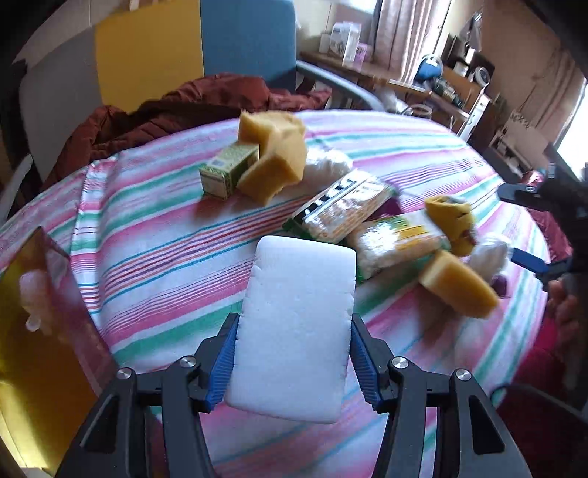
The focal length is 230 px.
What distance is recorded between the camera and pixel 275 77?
0.742 meters

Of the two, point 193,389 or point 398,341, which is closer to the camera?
point 193,389

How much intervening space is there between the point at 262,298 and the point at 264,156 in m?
0.132

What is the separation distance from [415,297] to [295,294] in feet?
0.456

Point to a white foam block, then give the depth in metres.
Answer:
[298, 324], 0.102 metres

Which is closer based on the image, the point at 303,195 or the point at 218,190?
the point at 218,190

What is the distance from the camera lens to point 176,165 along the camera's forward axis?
0.253 meters

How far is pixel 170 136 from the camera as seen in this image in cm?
29.6

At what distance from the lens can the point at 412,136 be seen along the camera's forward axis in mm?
413

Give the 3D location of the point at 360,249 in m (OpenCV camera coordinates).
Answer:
(0.056, 0.009, 0.187)

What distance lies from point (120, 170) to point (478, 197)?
604mm

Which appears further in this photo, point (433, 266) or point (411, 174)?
point (411, 174)

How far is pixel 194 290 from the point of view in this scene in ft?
0.538

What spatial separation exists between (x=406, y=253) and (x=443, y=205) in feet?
0.245

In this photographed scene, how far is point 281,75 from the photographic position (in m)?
0.747

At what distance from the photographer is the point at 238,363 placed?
91 mm

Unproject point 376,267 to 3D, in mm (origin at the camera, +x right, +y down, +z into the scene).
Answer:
(69, 23, 180)

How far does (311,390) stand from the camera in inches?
3.35
